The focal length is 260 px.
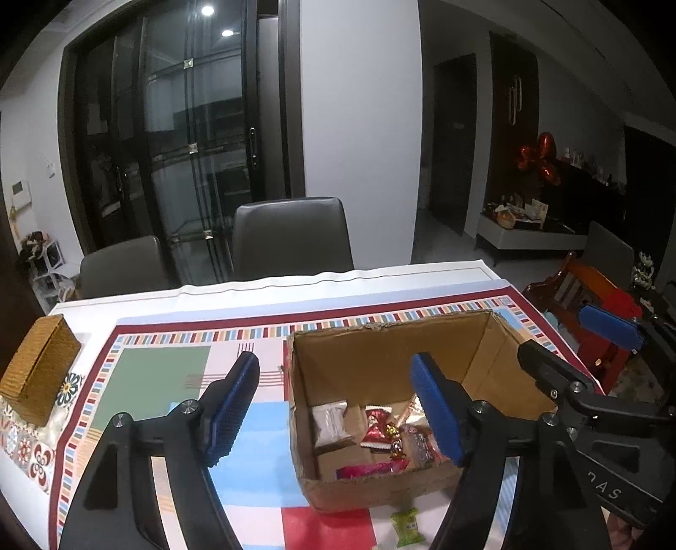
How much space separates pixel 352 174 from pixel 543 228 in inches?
84.76

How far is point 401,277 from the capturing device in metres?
0.604

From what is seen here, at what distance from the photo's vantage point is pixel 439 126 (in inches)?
105.15

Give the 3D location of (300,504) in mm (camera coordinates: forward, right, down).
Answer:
(214, -39, 242)

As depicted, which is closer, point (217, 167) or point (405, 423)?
point (405, 423)

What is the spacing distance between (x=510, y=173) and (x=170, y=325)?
2.794 meters

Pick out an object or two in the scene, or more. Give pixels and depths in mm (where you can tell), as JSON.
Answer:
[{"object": "open cardboard box", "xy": [380, 492], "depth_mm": 153}, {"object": "white packet", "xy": [332, 424], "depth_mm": 270}, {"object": "red wrapper", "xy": [377, 429], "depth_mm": 272}, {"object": "green candy", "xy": [404, 527]}, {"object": "patterned cloth", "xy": [178, 364], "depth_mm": 382}]

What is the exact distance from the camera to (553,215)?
1.986 m

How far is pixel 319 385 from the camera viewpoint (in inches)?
11.17

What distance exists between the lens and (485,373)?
0.902 feet

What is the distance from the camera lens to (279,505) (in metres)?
0.210

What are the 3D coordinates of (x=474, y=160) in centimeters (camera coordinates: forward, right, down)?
(214.6, 142.5, -129.0)

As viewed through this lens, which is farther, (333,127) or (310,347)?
(333,127)

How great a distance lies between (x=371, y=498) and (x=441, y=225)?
3.205m

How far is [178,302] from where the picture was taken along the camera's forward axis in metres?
0.535

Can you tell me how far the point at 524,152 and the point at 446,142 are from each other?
1.141m

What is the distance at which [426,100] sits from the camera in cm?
260.1

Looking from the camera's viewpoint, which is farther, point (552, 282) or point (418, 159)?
point (418, 159)
